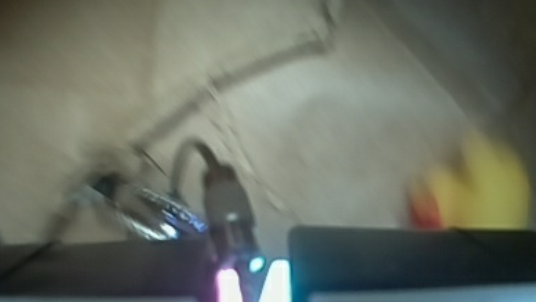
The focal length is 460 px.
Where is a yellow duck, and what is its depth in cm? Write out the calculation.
Position in the image: (480, 184)
Edges: (415, 181), (529, 181)
Size in the image = 529 − 415 = 114 px
Real size ≈ 4.1 cm
Distance = focal length × real size / size in the image = 460 × 4.1 / 114 = 16.5 cm
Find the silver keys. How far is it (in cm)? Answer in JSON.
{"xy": [179, 203], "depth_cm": 15.3}
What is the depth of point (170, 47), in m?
0.160
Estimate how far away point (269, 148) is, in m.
0.157
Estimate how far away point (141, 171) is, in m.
0.154
